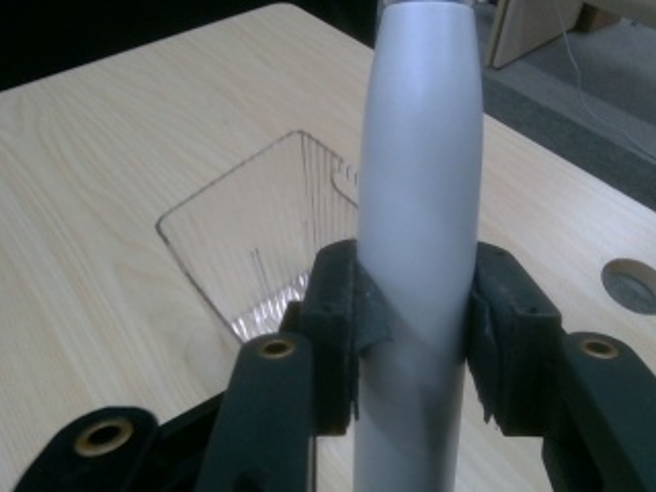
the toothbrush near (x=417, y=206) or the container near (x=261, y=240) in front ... the toothbrush
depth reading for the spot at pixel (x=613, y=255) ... 32.4 cm
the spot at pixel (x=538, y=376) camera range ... 7.1 cm
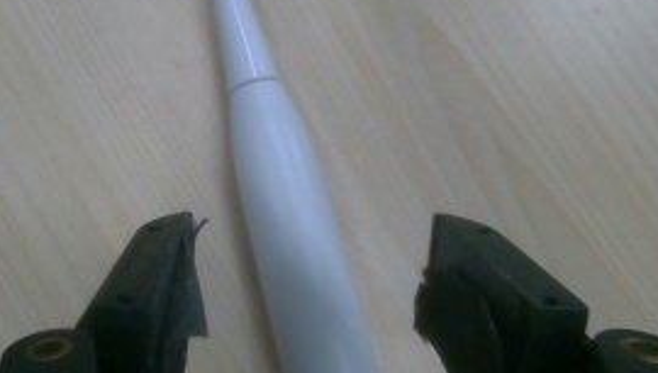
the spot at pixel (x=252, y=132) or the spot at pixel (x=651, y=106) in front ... the spot at pixel (x=252, y=132)
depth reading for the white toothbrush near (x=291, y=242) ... 13.7 cm
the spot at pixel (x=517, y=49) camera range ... 20.3 cm
